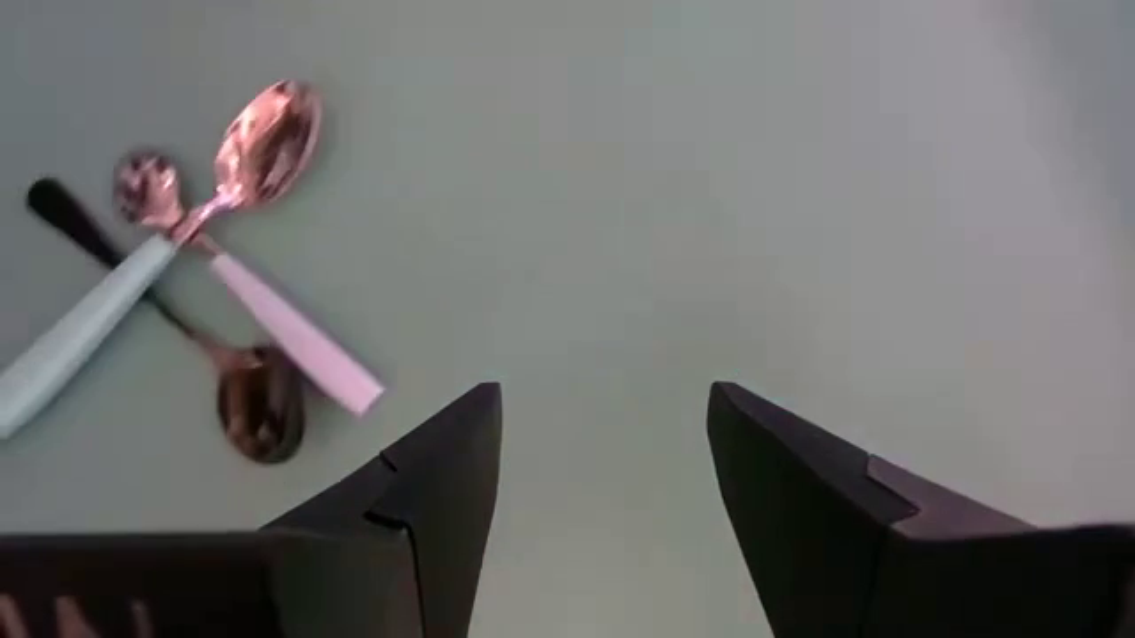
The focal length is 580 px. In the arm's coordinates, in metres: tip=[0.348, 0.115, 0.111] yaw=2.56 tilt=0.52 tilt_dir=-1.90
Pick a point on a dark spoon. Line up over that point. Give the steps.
Dark spoon: pixel (249, 406)
Spot straight below the gripper: (636, 411)
Gap right in the image: about -0.141 m
Gap up in the image: about 0.002 m
Image right, in the arm's axes = (cos(yaw), sin(yaw)) = (cos(2.56), sin(2.56)) = (-0.836, 0.549)
Image up, in the arm's axes = (-sin(yaw), cos(yaw)) = (-0.549, -0.836)
Move = gap right * image right + gap up * image up = -0.141 * (-0.836, 0.549) + 0.002 * (-0.549, -0.836) = (0.117, -0.079) m
Target = tip + move = (0.348, 0.115) + (0.117, -0.079) = (0.465, 0.036) m
Distance to move = sqrt(0.117^2 + (-0.079)^2) = 0.141 m
Lined up before moving (within 0.02 m)? 0.141 >= 0.02, so no
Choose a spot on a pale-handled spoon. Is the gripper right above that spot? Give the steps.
Pale-handled spoon: pixel (266, 156)
Spot straight below the gripper: (636, 411)
Gap right in the image: about -0.139 m
Gap up in the image: about 0.097 m
Image right, in the arm's axes = (cos(yaw), sin(yaw)) = (cos(2.56), sin(2.56)) = (-0.836, 0.549)
Image up, in the arm's axes = (-sin(yaw), cos(yaw)) = (-0.549, -0.836)
Move = gap right * image right + gap up * image up = -0.139 * (-0.836, 0.549) + 0.097 * (-0.549, -0.836) = (0.063, -0.157) m
Target = tip + move = (0.348, 0.115) + (0.063, -0.157) = (0.411, -0.042) m
Distance to move = sqrt(0.063^2 + (-0.157)^2) = 0.169 m
Lined up (within 0.02 m)? 0.169 >= 0.02, so no
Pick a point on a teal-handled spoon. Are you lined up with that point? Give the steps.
Teal-handled spoon: pixel (89, 319)
Spot straight below the gripper: (636, 411)
Gap right in the image: about -0.207 m
Gap up in the image: about 0.035 m
Image right, in the arm's axes = (cos(yaw), sin(yaw)) = (cos(2.56), sin(2.56)) = (-0.836, 0.549)
Image up, in the arm's axes = (-sin(yaw), cos(yaw)) = (-0.549, -0.836)
Move = gap right * image right + gap up * image up = -0.207 * (-0.836, 0.549) + 0.035 * (-0.549, -0.836) = (0.154, -0.143) m
Target = tip + move = (0.348, 0.115) + (0.154, -0.143) = (0.502, -0.028) m
Distance to move = sqrt(0.154^2 + (-0.143)^2) = 0.210 m
Lined up (within 0.02 m)? 0.210 >= 0.02, so no
